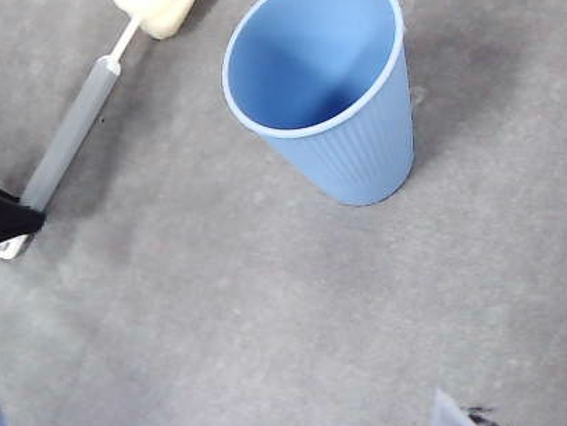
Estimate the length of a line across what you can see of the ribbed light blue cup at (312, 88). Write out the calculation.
Actual size ≈ 8.2 cm
Opposite edges: (225, 96), (408, 81)
Size in pixels = √((408 − 225)² + (96 − 81)²) = 184 px
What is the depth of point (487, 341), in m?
0.313
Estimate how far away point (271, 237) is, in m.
0.383
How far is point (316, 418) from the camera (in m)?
0.339
